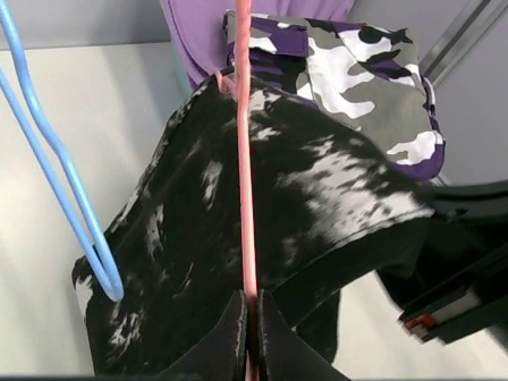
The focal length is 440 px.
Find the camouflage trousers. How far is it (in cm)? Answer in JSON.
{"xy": [356, 69], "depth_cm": 55.8}
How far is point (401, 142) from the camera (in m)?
0.498
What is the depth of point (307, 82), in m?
0.535
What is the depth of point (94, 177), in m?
0.528
